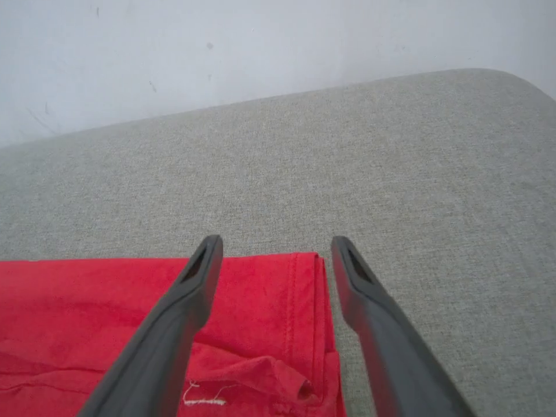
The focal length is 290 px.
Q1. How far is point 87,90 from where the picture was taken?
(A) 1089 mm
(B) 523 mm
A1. B

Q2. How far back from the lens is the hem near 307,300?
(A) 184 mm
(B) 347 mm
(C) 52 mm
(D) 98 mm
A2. A

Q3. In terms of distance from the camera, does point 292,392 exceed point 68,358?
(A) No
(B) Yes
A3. A

